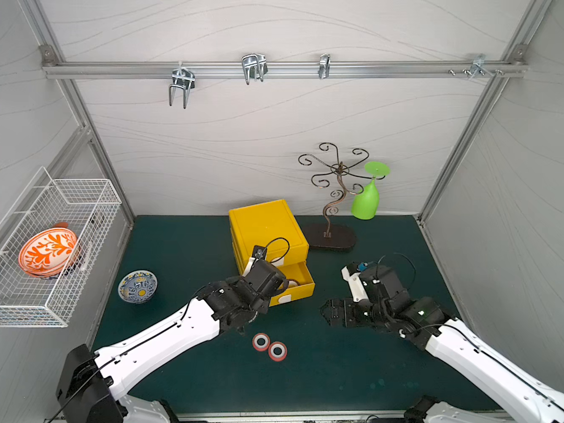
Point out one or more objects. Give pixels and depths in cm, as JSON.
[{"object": "aluminium top rail", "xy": [450, 69], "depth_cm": 80.4}, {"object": "white wire basket", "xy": [37, 265], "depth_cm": 65.8}, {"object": "orange white patterned bowl", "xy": [48, 252], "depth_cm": 68.4}, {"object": "green plastic wine glass", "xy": [365, 199], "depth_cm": 96.6}, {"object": "bronze scroll metal stand", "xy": [325, 235], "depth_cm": 115.4}]
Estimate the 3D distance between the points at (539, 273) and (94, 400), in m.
0.96
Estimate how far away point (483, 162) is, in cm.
94.7
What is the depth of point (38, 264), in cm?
66.1
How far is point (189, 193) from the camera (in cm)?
118.2
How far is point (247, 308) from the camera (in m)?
0.56
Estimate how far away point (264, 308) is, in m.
0.70
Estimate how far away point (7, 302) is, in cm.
63.5
